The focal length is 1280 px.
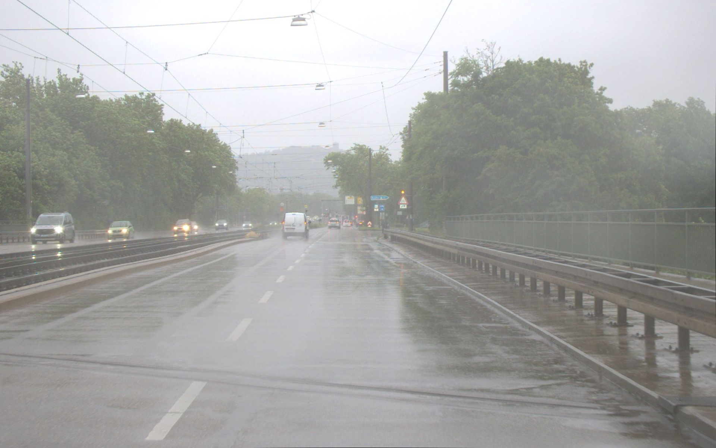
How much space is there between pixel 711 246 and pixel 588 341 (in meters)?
10.2

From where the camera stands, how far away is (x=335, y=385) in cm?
1103

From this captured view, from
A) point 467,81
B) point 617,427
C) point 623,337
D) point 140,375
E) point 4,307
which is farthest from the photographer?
point 467,81

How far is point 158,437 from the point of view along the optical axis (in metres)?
8.72

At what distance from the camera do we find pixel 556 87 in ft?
246

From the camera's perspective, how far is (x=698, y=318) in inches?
432

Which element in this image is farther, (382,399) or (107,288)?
(107,288)

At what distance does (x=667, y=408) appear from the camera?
966 centimetres

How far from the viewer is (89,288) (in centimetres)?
2304

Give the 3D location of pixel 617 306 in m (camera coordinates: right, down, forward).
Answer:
(2.87, 0.95, 14.02)

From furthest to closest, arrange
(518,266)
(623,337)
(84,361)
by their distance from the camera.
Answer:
(518,266)
(623,337)
(84,361)

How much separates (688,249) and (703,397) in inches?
615

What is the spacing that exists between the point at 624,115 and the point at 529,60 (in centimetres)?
762

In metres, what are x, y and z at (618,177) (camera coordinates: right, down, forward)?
(14.40, -2.27, 70.02)

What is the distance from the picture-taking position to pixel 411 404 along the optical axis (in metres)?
10.1

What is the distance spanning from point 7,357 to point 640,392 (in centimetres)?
650

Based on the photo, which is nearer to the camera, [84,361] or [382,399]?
[382,399]

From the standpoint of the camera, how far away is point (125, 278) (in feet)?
87.0

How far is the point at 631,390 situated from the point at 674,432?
6.47 ft

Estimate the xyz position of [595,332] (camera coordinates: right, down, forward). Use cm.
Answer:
(279, 131, 1488)

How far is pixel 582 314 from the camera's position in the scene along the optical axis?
17.5 m

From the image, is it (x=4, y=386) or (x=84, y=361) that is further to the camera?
(x=84, y=361)

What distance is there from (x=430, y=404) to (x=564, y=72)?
221ft
